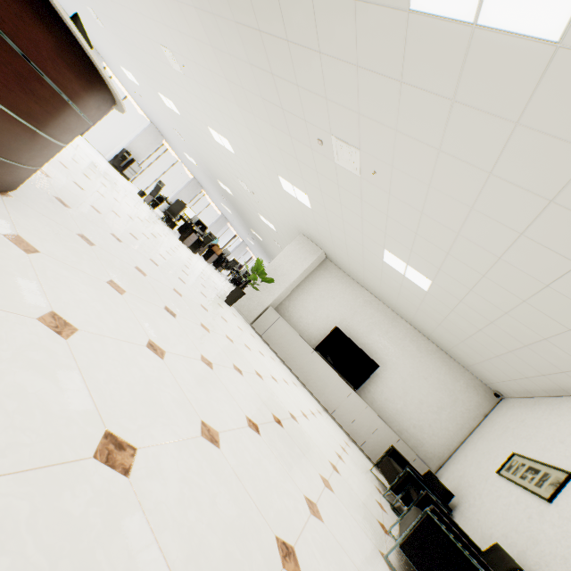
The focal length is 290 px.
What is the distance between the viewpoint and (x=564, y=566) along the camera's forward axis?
7.64 ft

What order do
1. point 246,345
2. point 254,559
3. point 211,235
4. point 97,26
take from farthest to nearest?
1. point 211,235
2. point 97,26
3. point 246,345
4. point 254,559

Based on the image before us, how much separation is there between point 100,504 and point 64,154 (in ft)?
22.7

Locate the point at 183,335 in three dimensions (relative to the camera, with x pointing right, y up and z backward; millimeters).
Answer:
(-1020, -503, -2852)

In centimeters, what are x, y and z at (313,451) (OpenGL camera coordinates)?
(33, -193, -333)

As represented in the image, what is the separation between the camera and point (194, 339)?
306cm

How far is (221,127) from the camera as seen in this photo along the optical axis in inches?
275

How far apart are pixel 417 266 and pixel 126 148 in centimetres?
1576

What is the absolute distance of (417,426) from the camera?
6.48 m

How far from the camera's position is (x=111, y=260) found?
289 centimetres

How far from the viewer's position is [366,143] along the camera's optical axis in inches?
135

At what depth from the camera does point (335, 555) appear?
1864 millimetres

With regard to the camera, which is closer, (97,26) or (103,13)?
(103,13)

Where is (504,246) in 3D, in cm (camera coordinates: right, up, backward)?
(230, 41, -299)

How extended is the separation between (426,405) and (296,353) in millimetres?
3222

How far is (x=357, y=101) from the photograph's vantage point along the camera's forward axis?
3035 mm

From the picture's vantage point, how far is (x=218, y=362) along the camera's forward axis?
10.1 feet

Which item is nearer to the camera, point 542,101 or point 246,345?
point 542,101

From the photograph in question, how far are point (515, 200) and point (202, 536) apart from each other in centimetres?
323

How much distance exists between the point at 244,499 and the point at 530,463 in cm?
418

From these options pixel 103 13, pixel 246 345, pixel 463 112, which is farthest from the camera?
pixel 103 13

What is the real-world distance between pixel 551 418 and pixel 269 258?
17.0 m

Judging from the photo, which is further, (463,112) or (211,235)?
(211,235)
